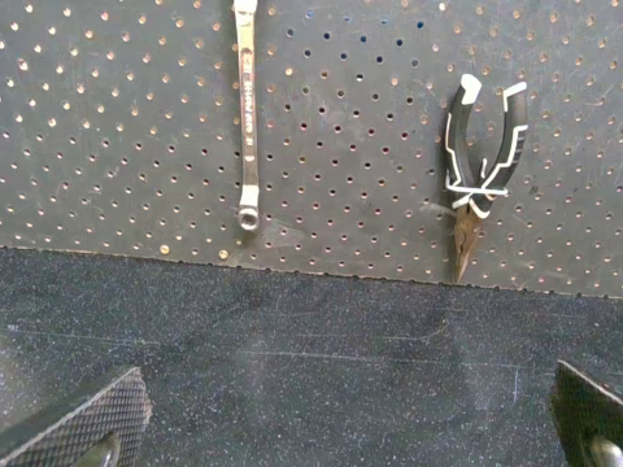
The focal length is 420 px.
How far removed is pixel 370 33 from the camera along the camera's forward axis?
0.957 ft

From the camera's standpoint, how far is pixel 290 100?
0.316 m

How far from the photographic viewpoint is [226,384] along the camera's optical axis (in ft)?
0.905

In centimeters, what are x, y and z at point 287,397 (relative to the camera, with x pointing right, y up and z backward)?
(-1.5, -10.4, -26.8)

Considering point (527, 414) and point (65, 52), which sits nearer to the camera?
point (527, 414)

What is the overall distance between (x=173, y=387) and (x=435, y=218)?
0.234 m

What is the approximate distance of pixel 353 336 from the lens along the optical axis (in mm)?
315

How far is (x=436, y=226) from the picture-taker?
35.1 centimetres

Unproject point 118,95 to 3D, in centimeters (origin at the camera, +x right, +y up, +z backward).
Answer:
(-14.4, 10.4, -32.5)

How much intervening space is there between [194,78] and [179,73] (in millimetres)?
11

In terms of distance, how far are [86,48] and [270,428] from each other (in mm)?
292

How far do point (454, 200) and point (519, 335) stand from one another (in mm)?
119

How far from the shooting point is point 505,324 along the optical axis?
1.084 ft

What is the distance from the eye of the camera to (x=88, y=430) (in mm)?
84

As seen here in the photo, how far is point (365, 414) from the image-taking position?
0.259 m

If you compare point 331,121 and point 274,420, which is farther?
point 331,121
